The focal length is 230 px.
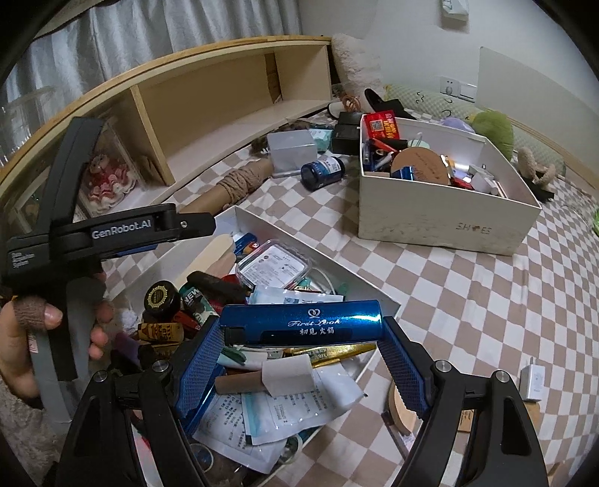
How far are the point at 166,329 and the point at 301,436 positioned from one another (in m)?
0.172

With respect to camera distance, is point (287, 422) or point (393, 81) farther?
point (393, 81)

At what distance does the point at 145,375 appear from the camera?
61 millimetres

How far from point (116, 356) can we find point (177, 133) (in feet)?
2.179

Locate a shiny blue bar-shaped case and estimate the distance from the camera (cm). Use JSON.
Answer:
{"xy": [301, 324], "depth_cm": 10.2}

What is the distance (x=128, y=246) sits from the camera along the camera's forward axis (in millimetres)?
102

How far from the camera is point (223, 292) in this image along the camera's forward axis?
0.233 meters

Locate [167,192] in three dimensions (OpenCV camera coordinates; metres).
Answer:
(-0.289, -0.142, 0.426)

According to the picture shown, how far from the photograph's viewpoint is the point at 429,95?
674 mm

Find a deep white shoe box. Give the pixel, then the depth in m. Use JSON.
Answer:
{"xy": [442, 221], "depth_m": 0.283}

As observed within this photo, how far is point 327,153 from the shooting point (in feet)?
1.652

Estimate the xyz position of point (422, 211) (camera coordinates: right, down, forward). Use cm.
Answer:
(16.4, -6.3, 27.9)

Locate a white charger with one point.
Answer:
[534,378]

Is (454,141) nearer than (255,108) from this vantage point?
Yes

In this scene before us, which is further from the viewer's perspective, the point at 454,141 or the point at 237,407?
the point at 454,141

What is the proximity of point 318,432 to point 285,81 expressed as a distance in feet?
3.621

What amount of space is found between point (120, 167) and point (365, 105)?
0.688m

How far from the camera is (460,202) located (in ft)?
0.814

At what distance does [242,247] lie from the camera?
1.064 feet

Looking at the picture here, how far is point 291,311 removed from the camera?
0.107 metres
